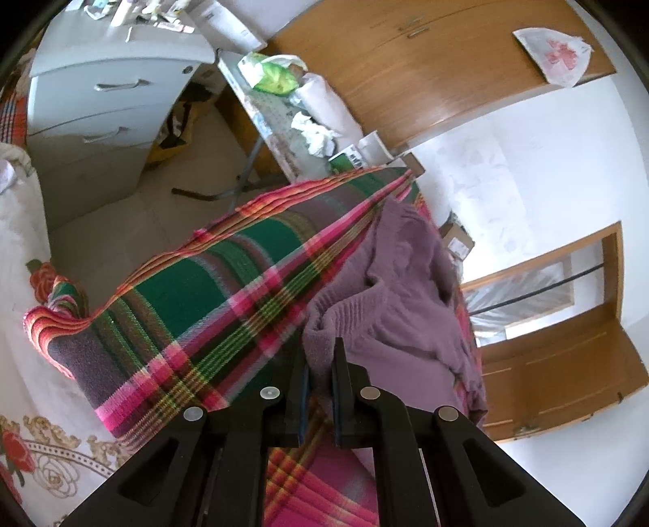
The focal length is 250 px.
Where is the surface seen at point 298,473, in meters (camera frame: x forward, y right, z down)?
(0.112, -0.014, 0.113)

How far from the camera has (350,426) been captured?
0.070m

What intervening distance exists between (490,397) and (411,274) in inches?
70.89

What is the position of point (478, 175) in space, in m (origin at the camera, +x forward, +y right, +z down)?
(1.198, 0.932, -0.617)

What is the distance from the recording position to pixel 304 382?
9.0cm

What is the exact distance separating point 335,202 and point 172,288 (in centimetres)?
18.3

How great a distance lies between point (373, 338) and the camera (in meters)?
0.198

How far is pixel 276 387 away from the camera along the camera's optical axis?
0.083m

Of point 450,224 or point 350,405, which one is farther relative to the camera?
point 450,224

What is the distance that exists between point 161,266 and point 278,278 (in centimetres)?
7.0

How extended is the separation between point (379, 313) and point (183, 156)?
40.98 inches

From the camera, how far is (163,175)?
752 millimetres

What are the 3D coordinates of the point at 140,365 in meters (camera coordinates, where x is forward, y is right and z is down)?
(0.077, -0.074, 0.035)

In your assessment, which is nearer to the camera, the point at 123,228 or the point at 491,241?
the point at 123,228

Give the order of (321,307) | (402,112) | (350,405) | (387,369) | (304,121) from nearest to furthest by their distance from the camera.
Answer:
(350,405) < (321,307) < (387,369) < (304,121) < (402,112)

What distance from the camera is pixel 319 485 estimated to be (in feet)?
0.385

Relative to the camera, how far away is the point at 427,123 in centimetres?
76.3

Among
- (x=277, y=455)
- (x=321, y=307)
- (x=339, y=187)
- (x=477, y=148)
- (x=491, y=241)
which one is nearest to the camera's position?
(x=277, y=455)

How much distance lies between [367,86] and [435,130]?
0.356 m

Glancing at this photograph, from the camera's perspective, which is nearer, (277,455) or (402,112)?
(277,455)

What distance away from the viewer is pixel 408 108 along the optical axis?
0.757 meters

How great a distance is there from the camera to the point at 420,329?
25.2cm

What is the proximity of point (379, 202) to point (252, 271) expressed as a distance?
10.21 inches
